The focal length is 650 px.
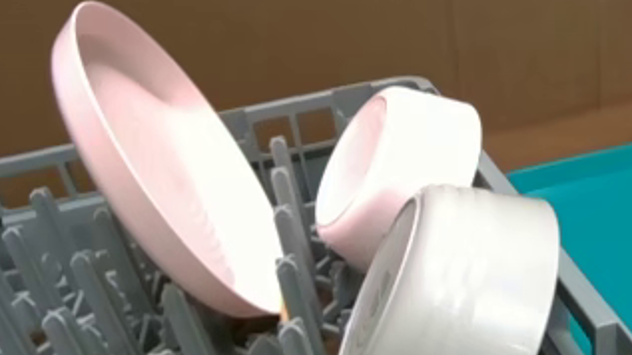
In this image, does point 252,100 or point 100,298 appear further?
point 252,100

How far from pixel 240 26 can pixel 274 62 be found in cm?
4.1

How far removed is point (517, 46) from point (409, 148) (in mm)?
313

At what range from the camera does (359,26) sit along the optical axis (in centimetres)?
58.3

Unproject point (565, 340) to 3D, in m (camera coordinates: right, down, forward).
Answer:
(0.103, 0.067, 0.252)

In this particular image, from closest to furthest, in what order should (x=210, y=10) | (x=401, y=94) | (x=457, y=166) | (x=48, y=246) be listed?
(x=457, y=166), (x=401, y=94), (x=48, y=246), (x=210, y=10)

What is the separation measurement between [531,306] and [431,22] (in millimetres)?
428

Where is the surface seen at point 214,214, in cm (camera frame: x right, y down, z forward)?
(-5.8, 2.2, 39.8)

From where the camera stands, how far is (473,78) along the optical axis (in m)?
0.61

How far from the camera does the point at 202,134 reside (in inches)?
16.99

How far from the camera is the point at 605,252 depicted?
39.6 centimetres

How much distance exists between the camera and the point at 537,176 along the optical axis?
0.49m

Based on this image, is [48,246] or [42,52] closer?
[48,246]

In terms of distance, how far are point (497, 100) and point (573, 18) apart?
0.340 feet

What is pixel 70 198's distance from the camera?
0.52m

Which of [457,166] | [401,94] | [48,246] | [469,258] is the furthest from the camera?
[48,246]

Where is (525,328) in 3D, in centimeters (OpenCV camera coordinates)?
(6.6, 4.8, 19.6)

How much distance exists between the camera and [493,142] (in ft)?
1.98

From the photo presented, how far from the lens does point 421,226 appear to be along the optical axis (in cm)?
22.1

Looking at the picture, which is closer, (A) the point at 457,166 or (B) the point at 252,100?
(A) the point at 457,166

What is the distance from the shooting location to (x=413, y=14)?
58.0cm

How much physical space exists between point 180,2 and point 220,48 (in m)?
0.05

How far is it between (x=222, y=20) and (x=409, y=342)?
1.415 ft
